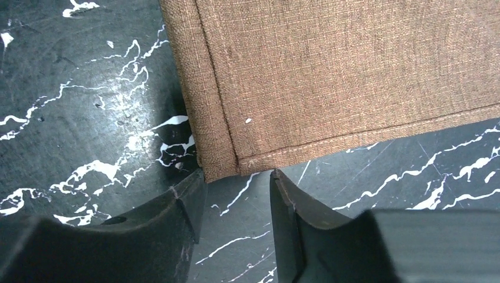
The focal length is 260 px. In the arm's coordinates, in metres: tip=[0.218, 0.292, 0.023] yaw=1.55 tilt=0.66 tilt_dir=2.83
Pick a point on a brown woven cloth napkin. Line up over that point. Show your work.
Brown woven cloth napkin: pixel (318, 78)
Spot straight below the gripper: (235, 171)
Offset right in the image ≈ 0.051 m
Offset up in the image ≈ 0.054 m
Image right, in the arm's axes = (cos(yaw), sin(yaw)) = (cos(1.55), sin(1.55)) = (0.021, 1.000)
Image up, in the arm's axes = (-sin(yaw), cos(yaw)) = (-1.000, 0.021)
Move = offset right · image right + offset up · image up = 0.051 · (0.021, 1.000) + 0.054 · (-1.000, 0.021) = (-0.053, 0.052) m
Target = tip + move = (0.218, 0.292) + (-0.053, 0.052) = (0.165, 0.344) m
Length of the move = √((-0.053)² + 0.052²) = 0.074 m
Already lined up (within 0.02 m)? 0.074 ≥ 0.02, so no
